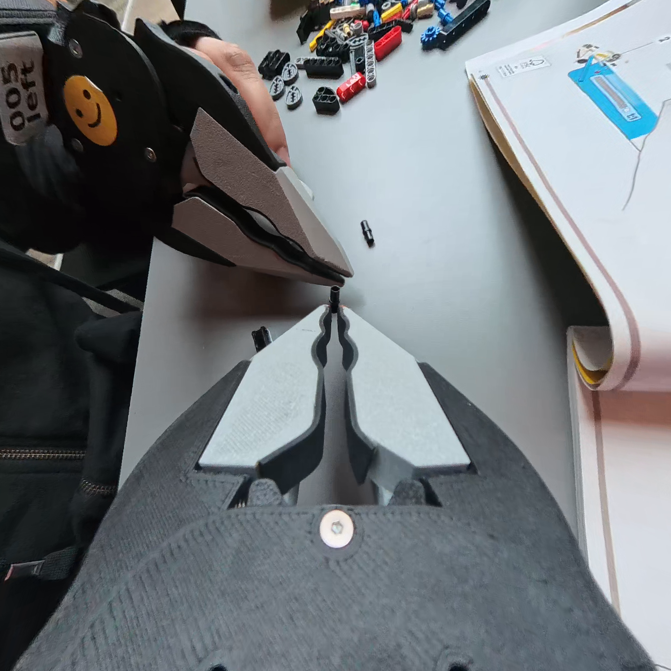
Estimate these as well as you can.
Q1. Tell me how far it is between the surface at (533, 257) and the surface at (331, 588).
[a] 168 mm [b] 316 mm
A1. a

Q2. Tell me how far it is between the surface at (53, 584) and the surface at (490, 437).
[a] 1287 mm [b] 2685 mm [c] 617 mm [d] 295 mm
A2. d

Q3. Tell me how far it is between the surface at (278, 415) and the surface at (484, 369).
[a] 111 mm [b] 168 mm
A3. a

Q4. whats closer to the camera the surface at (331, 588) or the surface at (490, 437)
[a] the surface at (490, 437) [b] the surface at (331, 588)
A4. b

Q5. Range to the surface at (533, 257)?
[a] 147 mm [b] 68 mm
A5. a

